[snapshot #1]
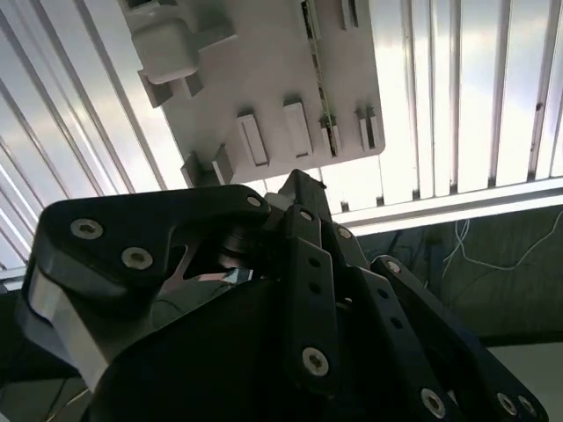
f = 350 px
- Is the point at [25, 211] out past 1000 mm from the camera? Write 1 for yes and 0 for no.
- 0
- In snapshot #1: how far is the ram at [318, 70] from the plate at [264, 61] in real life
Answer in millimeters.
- ~50 mm
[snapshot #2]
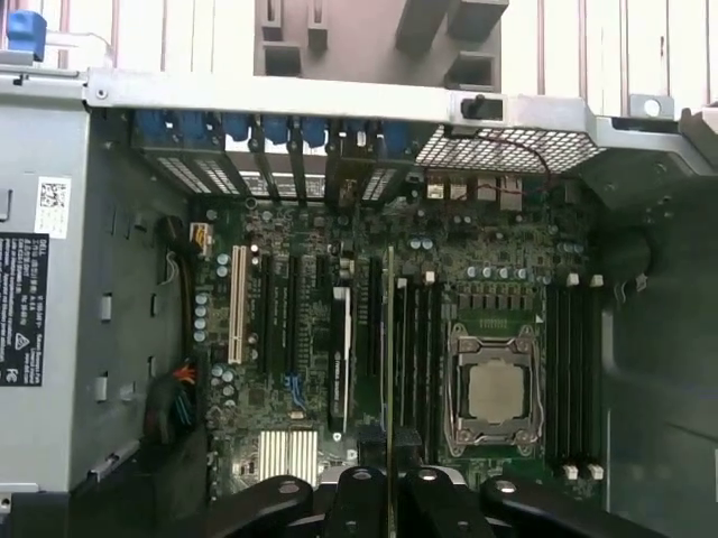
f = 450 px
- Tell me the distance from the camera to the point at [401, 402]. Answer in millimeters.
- ~342 mm
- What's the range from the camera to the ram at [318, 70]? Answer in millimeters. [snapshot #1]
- ~315 mm
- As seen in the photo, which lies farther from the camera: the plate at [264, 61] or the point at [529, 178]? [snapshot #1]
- the point at [529, 178]
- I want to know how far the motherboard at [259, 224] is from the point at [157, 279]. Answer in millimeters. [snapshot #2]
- ~90 mm
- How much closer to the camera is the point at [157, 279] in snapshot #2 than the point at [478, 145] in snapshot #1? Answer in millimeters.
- 73 mm
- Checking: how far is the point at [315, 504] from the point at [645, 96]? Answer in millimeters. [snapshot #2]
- ~249 mm
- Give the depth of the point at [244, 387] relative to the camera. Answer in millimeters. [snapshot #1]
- ~63 mm
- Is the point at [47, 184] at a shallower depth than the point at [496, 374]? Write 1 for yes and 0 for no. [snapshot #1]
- 0
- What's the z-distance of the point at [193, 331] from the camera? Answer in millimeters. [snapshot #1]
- ~69 mm
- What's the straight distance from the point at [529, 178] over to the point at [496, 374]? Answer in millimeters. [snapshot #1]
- ~364 mm
